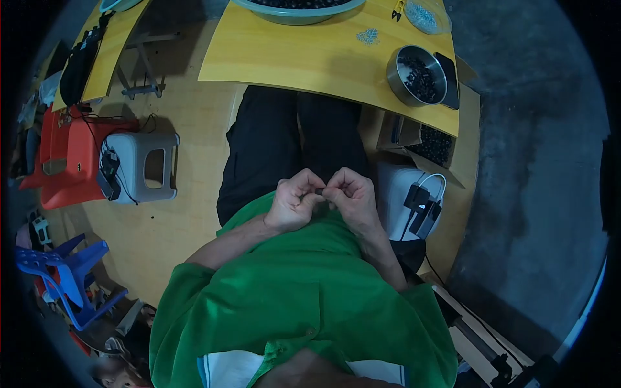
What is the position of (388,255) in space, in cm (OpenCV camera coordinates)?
(12.8, 11.9, 30.2)

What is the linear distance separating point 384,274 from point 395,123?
1.985 feet

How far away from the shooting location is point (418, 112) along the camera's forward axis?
0.364 meters

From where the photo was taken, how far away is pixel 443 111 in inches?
14.72

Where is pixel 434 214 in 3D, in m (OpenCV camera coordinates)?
(0.412, 0.101, 0.573)

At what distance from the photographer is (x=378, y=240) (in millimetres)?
286

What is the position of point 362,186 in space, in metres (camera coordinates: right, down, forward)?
(0.072, 0.002, 0.280)

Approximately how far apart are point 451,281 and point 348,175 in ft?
4.445

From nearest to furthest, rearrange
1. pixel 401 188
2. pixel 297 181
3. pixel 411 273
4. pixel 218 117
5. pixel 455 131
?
pixel 297 181
pixel 455 131
pixel 401 188
pixel 218 117
pixel 411 273

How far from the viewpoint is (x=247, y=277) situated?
0.675 ft

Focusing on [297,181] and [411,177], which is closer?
[297,181]

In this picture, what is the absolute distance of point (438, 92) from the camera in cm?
32.9

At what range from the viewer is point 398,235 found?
616 mm

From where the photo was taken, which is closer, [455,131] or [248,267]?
[248,267]

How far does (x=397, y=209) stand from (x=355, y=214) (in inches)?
15.74

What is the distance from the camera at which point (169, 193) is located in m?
0.714

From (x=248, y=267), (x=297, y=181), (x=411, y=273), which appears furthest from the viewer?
(x=411, y=273)

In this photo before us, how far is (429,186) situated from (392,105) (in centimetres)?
38.7

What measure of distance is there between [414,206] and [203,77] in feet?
2.187

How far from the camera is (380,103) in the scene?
352mm

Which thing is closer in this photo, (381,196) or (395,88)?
(395,88)

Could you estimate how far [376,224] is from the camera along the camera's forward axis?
278mm

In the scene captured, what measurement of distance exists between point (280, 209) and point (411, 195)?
0.469 metres
